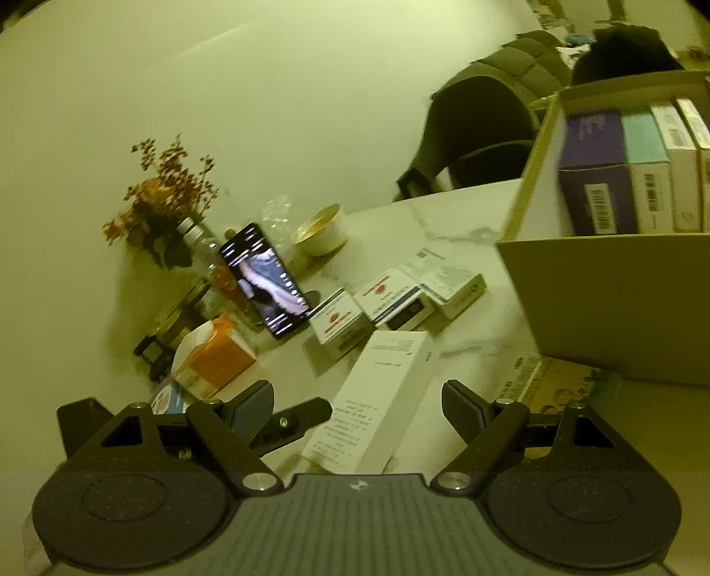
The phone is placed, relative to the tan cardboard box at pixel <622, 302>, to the left in this shot.
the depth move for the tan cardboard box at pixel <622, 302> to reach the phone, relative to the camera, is farther
